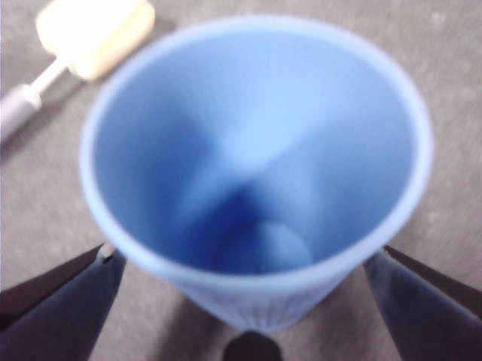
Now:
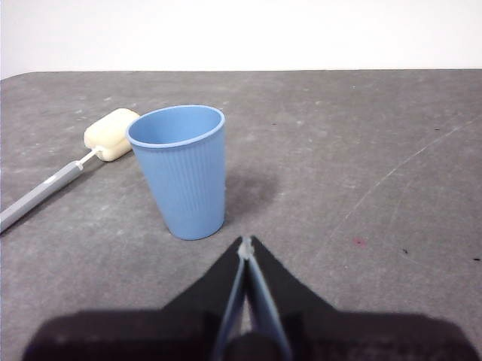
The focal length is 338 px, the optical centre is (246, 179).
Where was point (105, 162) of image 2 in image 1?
[83, 84]
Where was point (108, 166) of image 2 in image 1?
[89, 94]
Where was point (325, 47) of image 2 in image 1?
out of view
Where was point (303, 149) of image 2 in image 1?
[457, 91]
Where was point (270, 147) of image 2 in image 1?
hidden
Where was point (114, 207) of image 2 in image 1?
hidden
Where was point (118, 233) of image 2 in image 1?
hidden
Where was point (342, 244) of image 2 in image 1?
out of view
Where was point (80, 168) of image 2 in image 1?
[35, 103]
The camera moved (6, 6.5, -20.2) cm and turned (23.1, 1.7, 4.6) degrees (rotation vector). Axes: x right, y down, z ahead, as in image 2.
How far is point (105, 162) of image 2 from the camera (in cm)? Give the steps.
Same point in image 1: (83, 84)
Lens distortion: small
With the camera's turn undone = (83, 84) rotated by (-23.1, -1.7, -4.6) degrees = (73, 236)
Disparity in y = 236 - 162 = 74 px
Pixels from centre = 236 - 179 = 57 px
Depth = (focal length * move down - pixels from centre * move ahead) / disparity = (338 * 6.5 - 57 * (-20.2)) / 74 = (2197 - (-1151.4)) / 74 = 3348.4 / 74 = 45.2 cm
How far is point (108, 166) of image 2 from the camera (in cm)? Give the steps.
Same point in image 1: (89, 94)
Lens distortion: small
With the camera's turn undone = (89, 94) rotated by (-23.1, -1.7, -4.6) degrees = (78, 245)
Disparity in y = 245 - 166 = 79 px
Pixels from centre = 245 - 179 = 66 px
Depth = (focal length * move down - pixels from centre * move ahead) / disparity = (338 * 6.5 - 66 * (-20.2)) / 79 = (2197 - (-1333.2)) / 79 = 3530.2 / 79 = 44.7 cm
